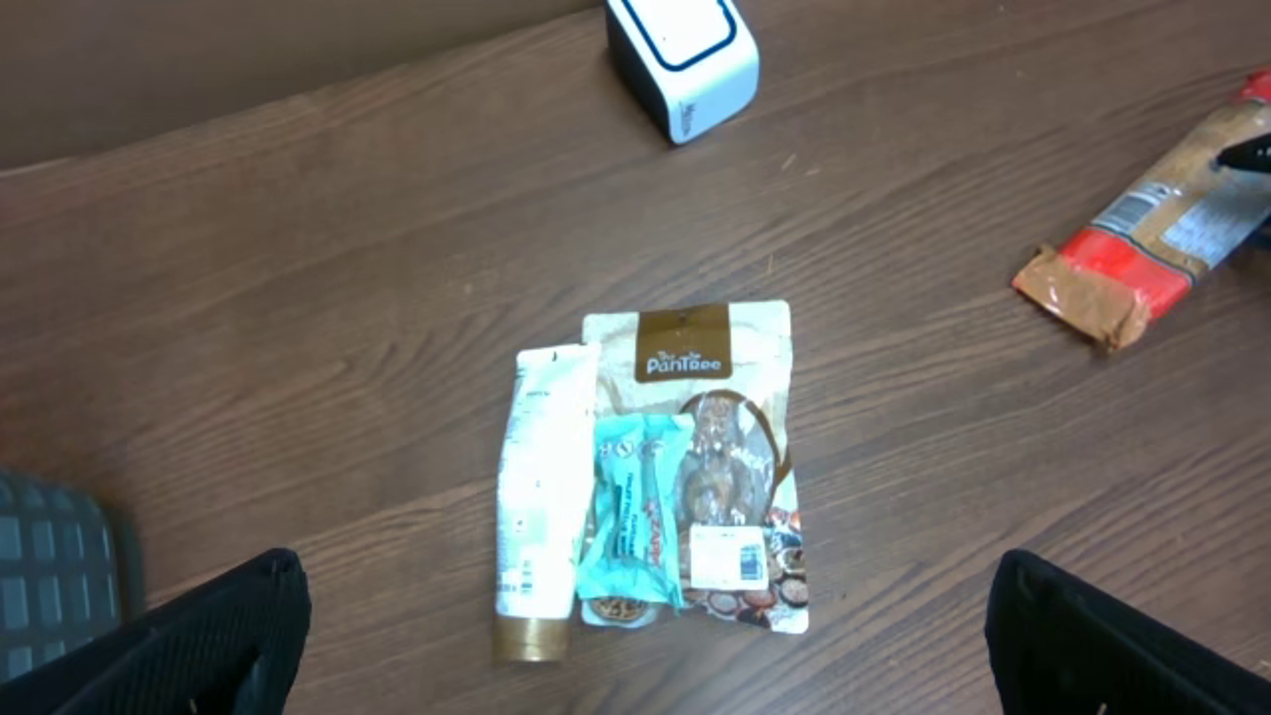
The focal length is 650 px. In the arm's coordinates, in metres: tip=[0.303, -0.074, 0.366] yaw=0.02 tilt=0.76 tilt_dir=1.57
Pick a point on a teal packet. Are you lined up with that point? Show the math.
Teal packet: at (628, 569)
Spot straight below the gripper: (627, 568)
Offset right in the image ≈ 0.001 m
Offset up in the image ≈ -0.001 m
Image right, in the arm's axes = (cos(yaw), sin(yaw)) = (cos(0.02), sin(0.02)) = (1.000, 0.020)
Image up, in the arm's axes = (-sin(yaw), cos(yaw)) = (-0.020, 1.000)
Move = offset right · image right + offset up · image up = 0.001 · (1.000, 0.020) + (-0.001) · (-0.020, 1.000) = (0.001, -0.001) m
Target = tip + move = (0.303, -0.074) + (0.001, -0.001) = (0.304, -0.075) m
Length of the move = √(0.001² + (-0.001)²) = 0.001 m
Lined up (within 0.02 m)? 0.001 < 0.02, so yes
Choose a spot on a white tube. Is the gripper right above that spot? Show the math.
White tube: at (545, 465)
Spot straight below the gripper: (627, 568)
Offset right in the image ≈ -0.057 m
Offset up in the image ≈ 0.067 m
Image right, in the arm's axes = (cos(yaw), sin(yaw)) = (cos(0.02), sin(0.02)) = (1.000, 0.020)
Image up, in the arm's axes = (-sin(yaw), cos(yaw)) = (-0.020, 1.000)
Move = offset right · image right + offset up · image up = -0.057 · (1.000, 0.020) + 0.067 · (-0.020, 1.000) = (-0.058, 0.066) m
Target = tip + move = (0.303, -0.074) + (-0.058, 0.066) = (0.245, -0.008) m
Length of the move = √((-0.058)² + 0.066²) = 0.088 m
Lined up (within 0.02 m)? 0.088 ≥ 0.02, so no
